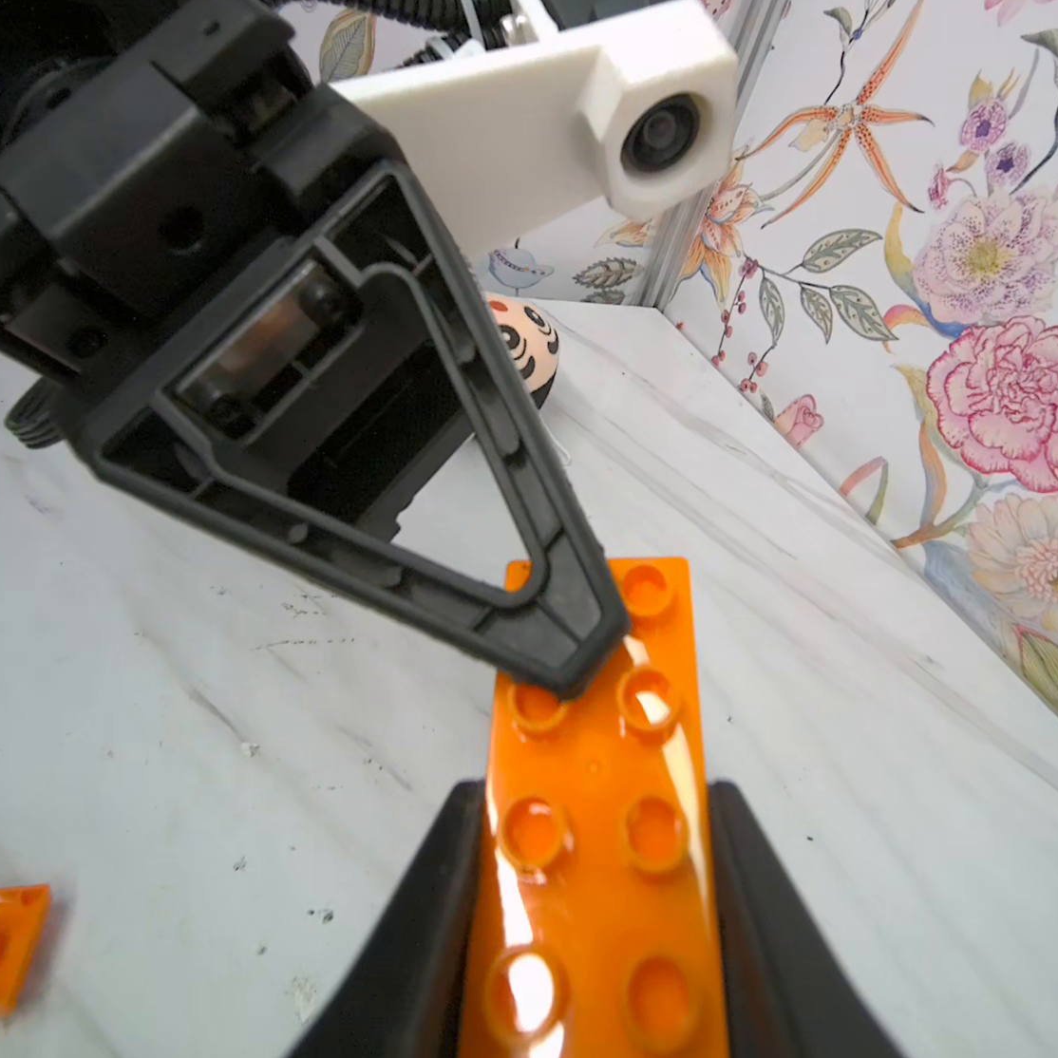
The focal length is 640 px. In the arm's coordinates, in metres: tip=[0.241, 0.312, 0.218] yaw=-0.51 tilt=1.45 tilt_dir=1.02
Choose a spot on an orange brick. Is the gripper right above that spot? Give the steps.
Orange brick: pixel (596, 929)
Going straight down, the gripper lands at: (595, 832)
Offset right in the image ≈ -0.003 m
Offset up in the image ≈ -0.017 m
Image right, in the arm's axes = (cos(yaw), sin(yaw)) = (cos(-0.51), sin(-0.51)) = (0.873, -0.488)
Image up, in the arm's axes = (-sin(yaw), cos(yaw)) = (0.488, 0.873)
Move = offset right · image right + offset up · image up = -0.003 · (0.873, -0.488) + (-0.017) · (0.488, 0.873) = (-0.011, -0.013) m
Target = tip + move = (0.241, 0.312) + (-0.011, -0.013) = (0.230, 0.299) m
Distance to move = √((-0.011)² + (-0.013)²) = 0.017 m
Lined up (within 0.02 m)? 0.017 < 0.02, so yes
